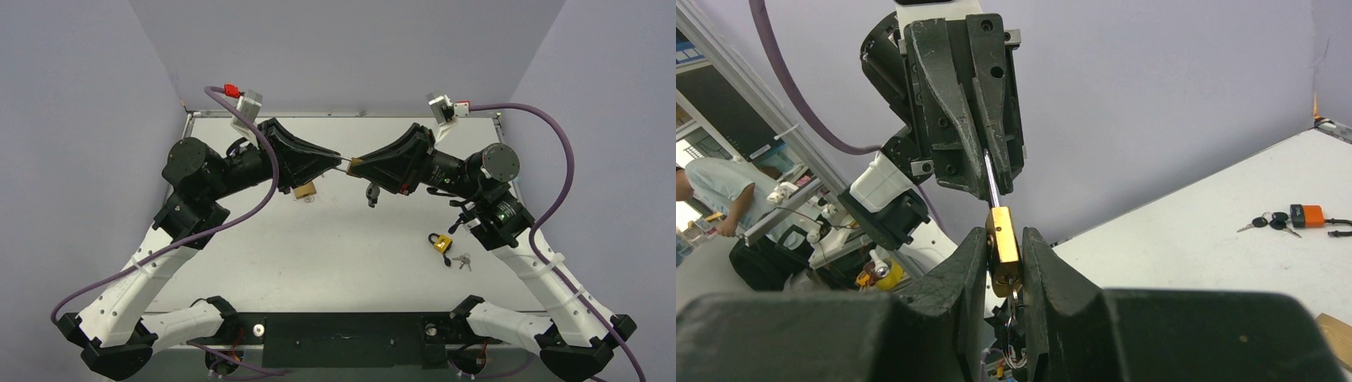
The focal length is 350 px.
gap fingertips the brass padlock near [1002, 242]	2 cm
